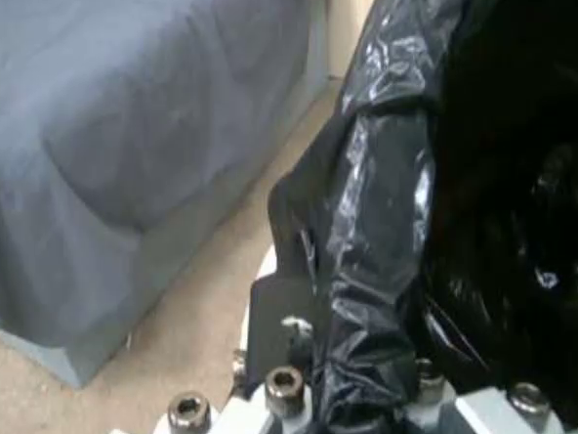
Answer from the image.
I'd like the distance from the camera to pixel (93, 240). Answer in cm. 49.0 centimetres
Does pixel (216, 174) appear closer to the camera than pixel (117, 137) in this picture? no
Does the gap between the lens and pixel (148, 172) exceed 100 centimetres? no
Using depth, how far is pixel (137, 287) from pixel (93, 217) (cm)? 17.7 centimetres
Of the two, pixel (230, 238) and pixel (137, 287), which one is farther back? pixel (230, 238)
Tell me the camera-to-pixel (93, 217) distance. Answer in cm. 49.3 centimetres
